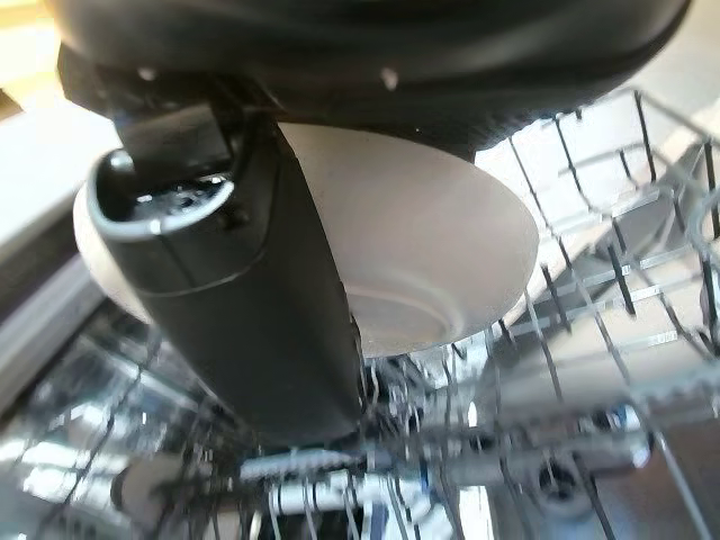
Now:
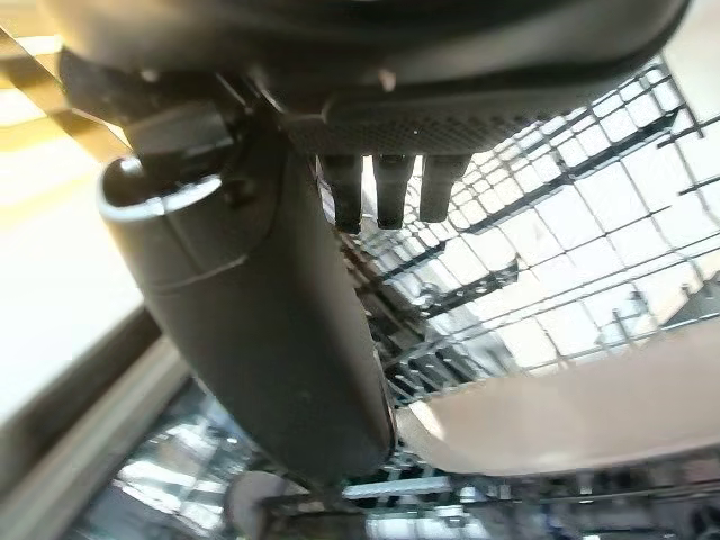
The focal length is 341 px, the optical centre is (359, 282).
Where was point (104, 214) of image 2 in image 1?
on the gripper
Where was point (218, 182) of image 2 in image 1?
moved
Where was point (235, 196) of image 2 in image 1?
on the gripper
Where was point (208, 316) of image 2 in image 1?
on the gripper
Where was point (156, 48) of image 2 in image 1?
on the gripper
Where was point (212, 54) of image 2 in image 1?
on the gripper
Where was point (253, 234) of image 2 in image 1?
on the gripper
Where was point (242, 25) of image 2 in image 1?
on the gripper
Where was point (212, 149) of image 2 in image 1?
on the gripper
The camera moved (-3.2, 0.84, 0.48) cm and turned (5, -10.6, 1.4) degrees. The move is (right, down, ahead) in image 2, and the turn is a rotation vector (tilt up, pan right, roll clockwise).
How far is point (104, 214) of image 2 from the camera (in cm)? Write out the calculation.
Match in image 1: it moves with the camera, so can't triangulate
Estimated depth ≈ 5.5 cm
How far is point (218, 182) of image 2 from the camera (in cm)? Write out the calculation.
Match in image 1: it moved, so can't triangulate
Estimated depth ≈ 4.8 cm
